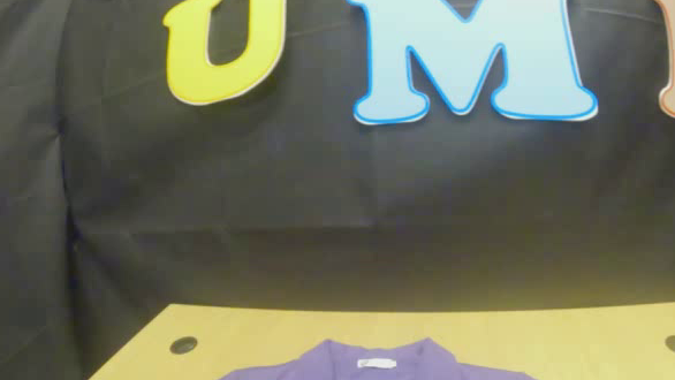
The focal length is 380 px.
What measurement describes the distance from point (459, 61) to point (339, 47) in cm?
18.5

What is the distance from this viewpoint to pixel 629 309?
46.6cm

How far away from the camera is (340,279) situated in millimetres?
620

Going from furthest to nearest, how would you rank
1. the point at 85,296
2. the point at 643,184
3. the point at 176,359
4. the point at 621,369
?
the point at 85,296 → the point at 176,359 → the point at 643,184 → the point at 621,369

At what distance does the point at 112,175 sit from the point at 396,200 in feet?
2.066

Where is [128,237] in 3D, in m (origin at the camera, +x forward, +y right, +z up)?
(0.752, -0.484, -0.093)

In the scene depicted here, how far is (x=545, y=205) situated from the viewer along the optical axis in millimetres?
498

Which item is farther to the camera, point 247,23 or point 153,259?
point 153,259

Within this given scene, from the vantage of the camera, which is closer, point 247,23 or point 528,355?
point 528,355

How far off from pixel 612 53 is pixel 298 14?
0.490m

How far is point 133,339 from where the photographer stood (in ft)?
1.970

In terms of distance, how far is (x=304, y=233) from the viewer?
2.036ft

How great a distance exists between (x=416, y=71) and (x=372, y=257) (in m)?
0.341

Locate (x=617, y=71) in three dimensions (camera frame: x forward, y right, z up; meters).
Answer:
(0.414, 0.393, 0.234)

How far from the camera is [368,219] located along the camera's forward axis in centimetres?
58.4

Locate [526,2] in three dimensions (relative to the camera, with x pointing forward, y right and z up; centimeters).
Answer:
(43.7, 25.3, 33.9)

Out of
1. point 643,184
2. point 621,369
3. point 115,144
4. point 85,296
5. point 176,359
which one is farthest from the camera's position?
point 85,296

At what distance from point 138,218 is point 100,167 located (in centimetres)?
18.2

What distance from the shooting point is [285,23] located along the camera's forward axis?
56.1 cm

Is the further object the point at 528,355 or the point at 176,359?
the point at 176,359

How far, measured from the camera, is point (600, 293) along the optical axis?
1.628ft

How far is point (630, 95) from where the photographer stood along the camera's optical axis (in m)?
0.417

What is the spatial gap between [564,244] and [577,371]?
0.761 ft
